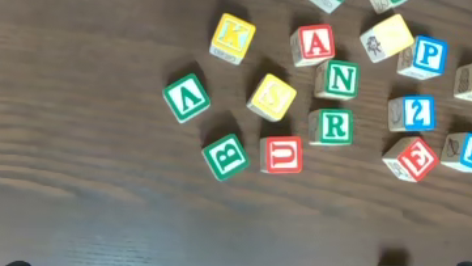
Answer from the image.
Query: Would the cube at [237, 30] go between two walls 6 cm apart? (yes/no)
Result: Yes
